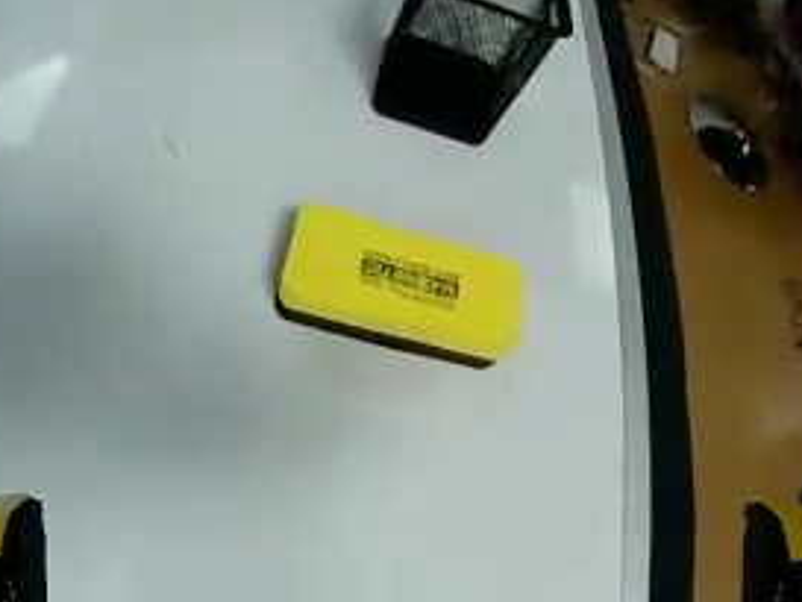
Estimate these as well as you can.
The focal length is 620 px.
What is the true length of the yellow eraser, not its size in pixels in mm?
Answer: 109
